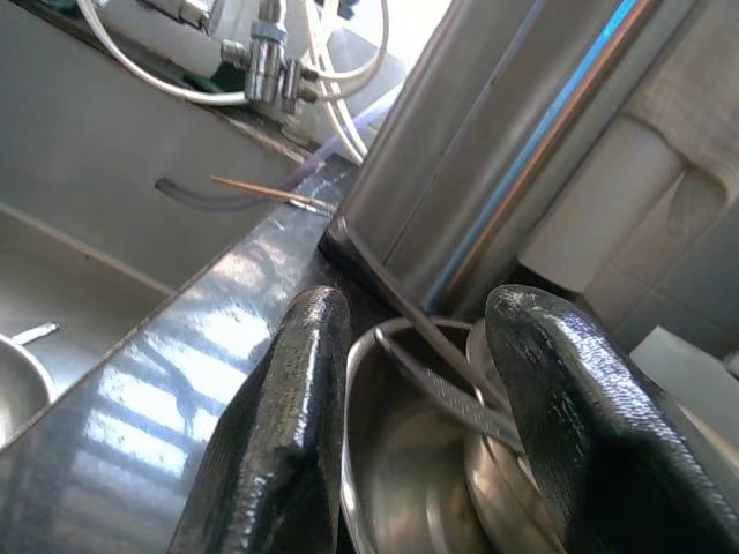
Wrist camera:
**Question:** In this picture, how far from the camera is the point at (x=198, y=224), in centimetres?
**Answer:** Its depth is about 51 cm.

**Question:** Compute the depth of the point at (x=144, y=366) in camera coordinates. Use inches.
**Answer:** The point at (x=144, y=366) sits about 6 in away.

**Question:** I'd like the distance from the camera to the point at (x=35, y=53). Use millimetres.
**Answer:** It's roughly 462 mm from the lens.

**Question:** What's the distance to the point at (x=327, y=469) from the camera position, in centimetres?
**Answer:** It's roughly 6 cm from the lens.

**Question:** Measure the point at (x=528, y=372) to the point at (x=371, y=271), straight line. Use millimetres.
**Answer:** Somewhere around 204 mm.

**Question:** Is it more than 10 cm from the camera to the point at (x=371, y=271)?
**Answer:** yep

